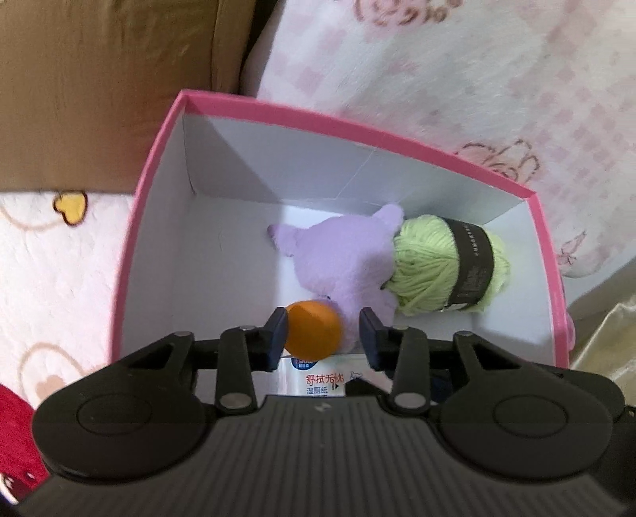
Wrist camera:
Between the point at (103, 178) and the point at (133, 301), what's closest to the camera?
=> Comparing how far the point at (103, 178) and the point at (133, 301) are from the camera, the nearer is the point at (133, 301).
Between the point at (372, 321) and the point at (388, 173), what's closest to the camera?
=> Comparing how far the point at (372, 321) and the point at (388, 173) are from the camera, the nearer is the point at (372, 321).
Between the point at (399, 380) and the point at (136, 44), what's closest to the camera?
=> Comparing how far the point at (399, 380) and the point at (136, 44) are from the camera, the nearer is the point at (399, 380).
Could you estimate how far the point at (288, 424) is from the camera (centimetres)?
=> Relative to the camera, the point at (288, 424) sits at a depth of 5.3 cm.
